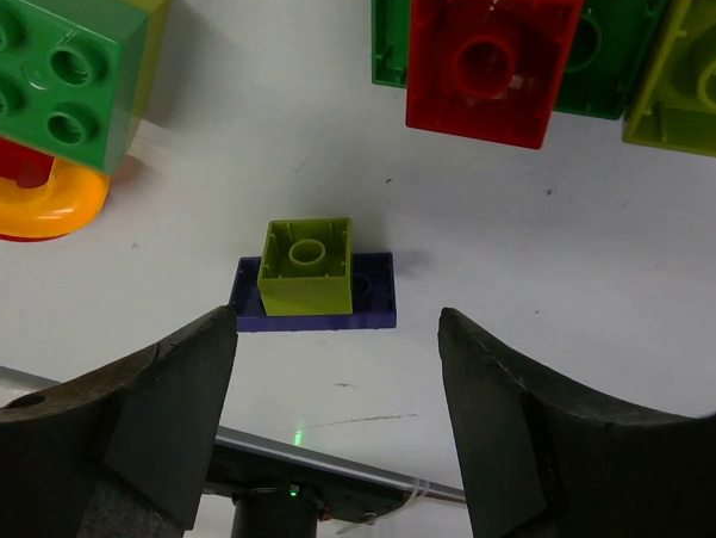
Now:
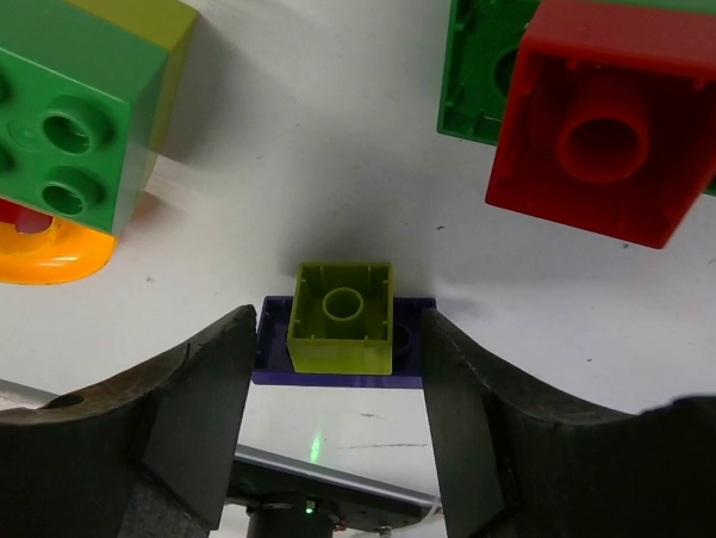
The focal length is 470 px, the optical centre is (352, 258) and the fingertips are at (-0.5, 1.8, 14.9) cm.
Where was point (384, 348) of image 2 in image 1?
[343, 289]
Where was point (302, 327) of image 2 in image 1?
[270, 272]
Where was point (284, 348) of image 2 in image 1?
[257, 300]
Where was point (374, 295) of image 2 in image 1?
[337, 251]
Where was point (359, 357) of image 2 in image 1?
[322, 299]
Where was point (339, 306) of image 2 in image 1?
[303, 253]
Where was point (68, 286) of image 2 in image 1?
[62, 245]
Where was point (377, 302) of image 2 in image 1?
[338, 253]
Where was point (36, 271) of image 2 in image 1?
[34, 224]
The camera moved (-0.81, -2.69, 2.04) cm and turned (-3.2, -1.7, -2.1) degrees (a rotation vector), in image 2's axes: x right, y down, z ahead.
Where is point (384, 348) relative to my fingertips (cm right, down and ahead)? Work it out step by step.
In image 1: (343, 289)
Lens distortion: small
With the camera's turn undone = (343, 289) rotated by (3.2, 1.7, 2.1) degrees = (356, 263)
Disparity in y = 263 − 348 = -85 px
Pixels from centre = 263 − 258 = 5 px
Depth = (focal length × move down − pixels from centre × move ahead) / disparity = (470 × (-2.69) − 5 × 2.04) / (-85) = (-1264.3 − 10.2) / (-85) = -1274.5 / (-85) = 15.0 cm
Right of the camera = (x − centre x) × depth / focal length = (384 − 352) × 15.0 / 470 = 1.0 cm
Down from the camera = (y − centre y) × depth / focal length = (348 − 258) × 15.0 / 470 = 2.9 cm
Offset = (right, down, depth) − fingertips = (1.0, 2.9, 15.0) − (-0.5, 1.8, 14.9) = (1.5, 1.1, 0.1) cm
Between the fingers? yes
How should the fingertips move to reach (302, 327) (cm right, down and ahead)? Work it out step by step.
In image 1: (270, 272)
Lens distortion: small
With the camera's turn undone = (270, 272) rotated by (3.2, 1.7, 2.1) degrees = (284, 243)
Disparity in y = 243 − 327 = -84 px
Pixels from centre = 243 − 258 = -15 px
Depth = (focal length × move down − pixels from centre × move ahead) / disparity = (470 × (-2.69) − (-15) × 2.04) / (-84) = (-1264.3 − (-30.6)) / (-84) = -1233.7 / (-84) = 14.7 cm
Right of the camera = (x − centre x) × depth / focal length = (302 − 352) × 14.7 / 470 = -1.6 cm
Down from the camera = (y − centre y) × depth / focal length = (327 − 258) × 14.7 / 470 = 2.2 cm
Offset = (right, down, depth) − fingertips = (-1.6, 2.2, 14.7) − (-0.5, 1.8, 14.9) = (-1.1, 0.4, -0.2) cm
Between the fingers? yes
